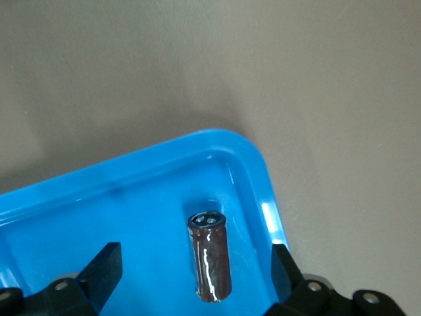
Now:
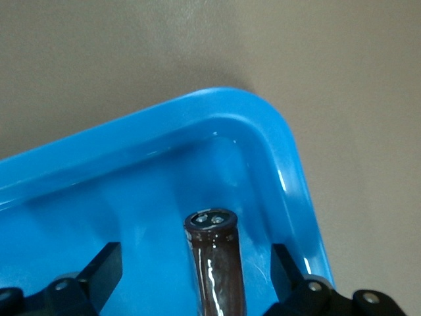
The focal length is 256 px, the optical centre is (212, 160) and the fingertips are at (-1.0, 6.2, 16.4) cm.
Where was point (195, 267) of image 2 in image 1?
[194, 254]
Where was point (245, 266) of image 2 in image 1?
[231, 255]
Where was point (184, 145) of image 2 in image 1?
[185, 166]
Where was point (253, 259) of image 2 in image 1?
[238, 250]
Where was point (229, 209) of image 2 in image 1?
[220, 212]
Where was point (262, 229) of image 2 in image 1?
[245, 228]
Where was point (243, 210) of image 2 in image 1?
[230, 214]
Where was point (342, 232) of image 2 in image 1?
[306, 231]
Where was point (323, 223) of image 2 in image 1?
[291, 224]
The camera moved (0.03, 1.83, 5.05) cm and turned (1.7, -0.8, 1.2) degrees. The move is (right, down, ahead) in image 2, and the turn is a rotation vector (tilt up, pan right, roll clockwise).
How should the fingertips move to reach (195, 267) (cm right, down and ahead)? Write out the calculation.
Match in image 1: (194, 254)
Lens distortion: small
Without the rotation = (194, 254) rotated by (-1.7, 0.8, -1.2) degrees = (199, 263)
Parallax in x = 199 − 195 = 4 px, too small to triangulate
Depth ≈ 13.7 cm
Right of the camera = (x − centre x) × depth ÷ focal length = (195 − 212) × 13.7 ÷ 256 = -0.9 cm
Down from the camera = (y − centre y) × depth ÷ focal length = (267 − 160) × 13.7 ÷ 256 = 5.7 cm
Offset = (right, down, depth) − fingertips = (-0.9, 5.7, 13.7) − (-1.0, 6.2, 16.4) = (0.1, -0.5, -2.7) cm
Between the fingers? maybe
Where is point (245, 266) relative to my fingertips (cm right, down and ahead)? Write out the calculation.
Match in image 1: (231, 255)
Lens distortion: small
Without the rotation = (231, 255) rotated by (-1.7, 0.8, -1.2) degrees = (237, 263)
Parallax in x = 237 − 245 = -8 px, too small to triangulate
Depth ≈ 16.2 cm
Right of the camera = (x − centre x) × depth ÷ focal length = (245 − 212) × 16.2 ÷ 256 = 2.1 cm
Down from the camera = (y − centre y) × depth ÷ focal length = (266 − 160) × 16.2 ÷ 256 = 6.7 cm
Offset = (right, down, depth) − fingertips = (2.1, 6.7, 16.2) − (-1.0, 6.2, 16.4) = (3.1, 0.5, -0.2) cm
Between the fingers? maybe
